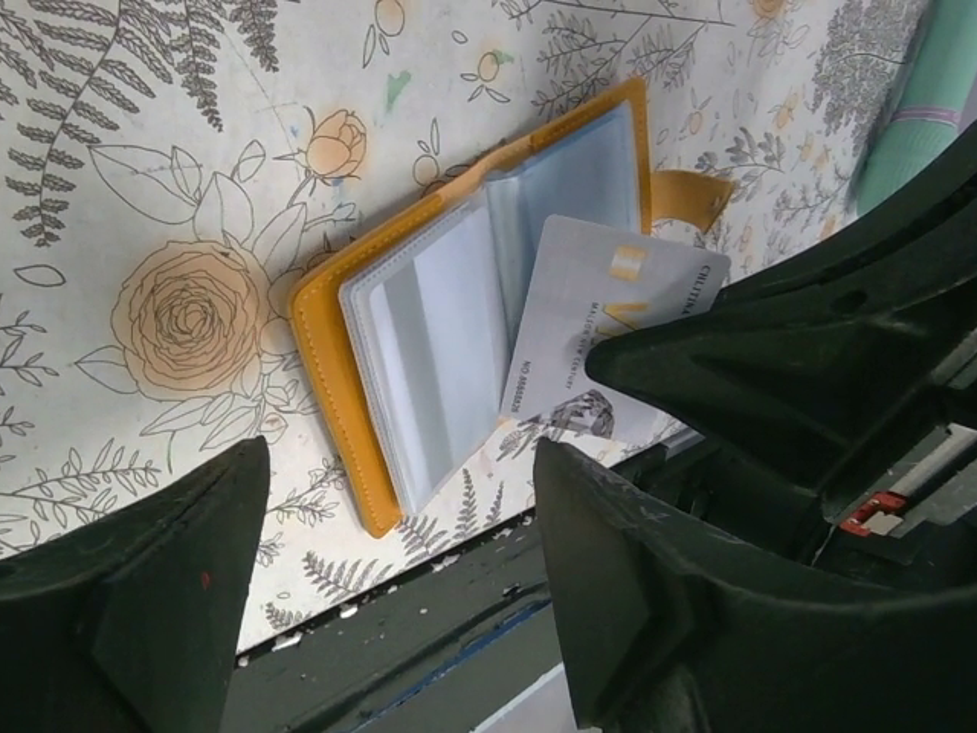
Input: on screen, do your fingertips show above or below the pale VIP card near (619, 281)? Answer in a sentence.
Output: The fingertips appear below the pale VIP card near (619, 281) in the image.
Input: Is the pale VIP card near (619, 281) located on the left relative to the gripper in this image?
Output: no
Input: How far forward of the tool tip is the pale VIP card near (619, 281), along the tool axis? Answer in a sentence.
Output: Along the gripper's pointing direction, the pale VIP card near (619, 281) lies ahead of the fingertips by 6.8 cm.
